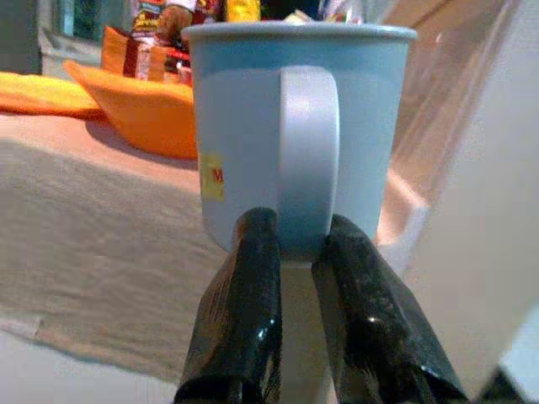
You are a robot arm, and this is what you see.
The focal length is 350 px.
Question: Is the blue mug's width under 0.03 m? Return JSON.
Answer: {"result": false}

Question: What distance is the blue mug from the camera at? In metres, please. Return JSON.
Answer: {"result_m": 0.082}

